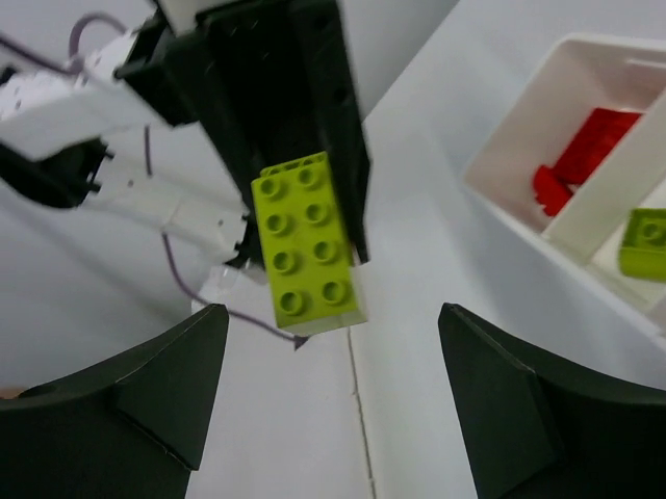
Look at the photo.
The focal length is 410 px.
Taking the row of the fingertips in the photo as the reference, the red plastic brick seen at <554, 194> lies above it.
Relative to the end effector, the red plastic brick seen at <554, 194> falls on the right.
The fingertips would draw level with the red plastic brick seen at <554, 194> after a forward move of 17.7 cm.
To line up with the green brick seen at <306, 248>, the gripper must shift left.
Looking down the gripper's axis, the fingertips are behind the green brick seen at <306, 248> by 2.6 cm.
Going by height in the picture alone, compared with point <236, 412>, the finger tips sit higher.
